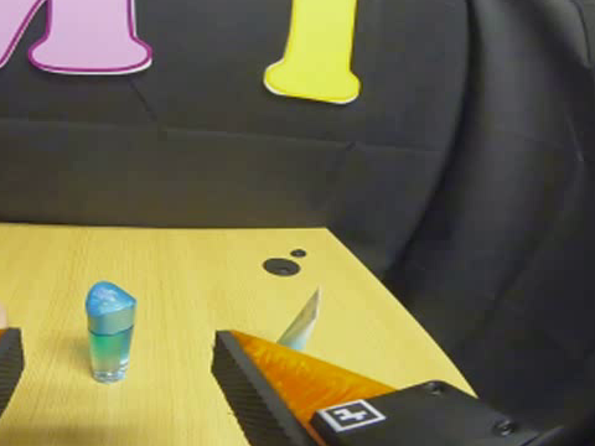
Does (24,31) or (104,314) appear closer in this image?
(104,314)

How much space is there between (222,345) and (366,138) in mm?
556

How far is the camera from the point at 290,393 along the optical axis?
0.10m

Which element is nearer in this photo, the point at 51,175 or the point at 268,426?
the point at 268,426

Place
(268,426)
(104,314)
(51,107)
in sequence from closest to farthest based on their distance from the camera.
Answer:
1. (268,426)
2. (104,314)
3. (51,107)

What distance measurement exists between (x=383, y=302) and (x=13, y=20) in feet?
2.17

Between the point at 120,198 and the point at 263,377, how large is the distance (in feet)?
1.61

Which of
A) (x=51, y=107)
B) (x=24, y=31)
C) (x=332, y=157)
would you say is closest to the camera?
(x=24, y=31)

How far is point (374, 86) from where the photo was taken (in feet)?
1.87

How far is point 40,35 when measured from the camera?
0.31 metres

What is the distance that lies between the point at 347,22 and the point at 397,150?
277mm

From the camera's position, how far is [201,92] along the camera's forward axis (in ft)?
1.51

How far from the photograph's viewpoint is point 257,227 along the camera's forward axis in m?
0.66

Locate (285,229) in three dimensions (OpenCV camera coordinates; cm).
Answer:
(-2.2, 1.4, 69.1)

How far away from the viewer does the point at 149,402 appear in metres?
0.28

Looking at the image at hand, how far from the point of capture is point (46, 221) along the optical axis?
0.49 m

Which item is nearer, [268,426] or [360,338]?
[268,426]

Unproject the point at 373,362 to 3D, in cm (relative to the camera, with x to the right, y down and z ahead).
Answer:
(11.5, 18.1, 41.4)

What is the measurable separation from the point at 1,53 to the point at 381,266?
88.5cm

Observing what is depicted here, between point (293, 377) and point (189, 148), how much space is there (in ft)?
1.50

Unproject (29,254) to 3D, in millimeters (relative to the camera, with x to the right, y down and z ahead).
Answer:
(-363, 54, 418)

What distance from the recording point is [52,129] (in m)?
0.40

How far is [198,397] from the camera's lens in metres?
0.30
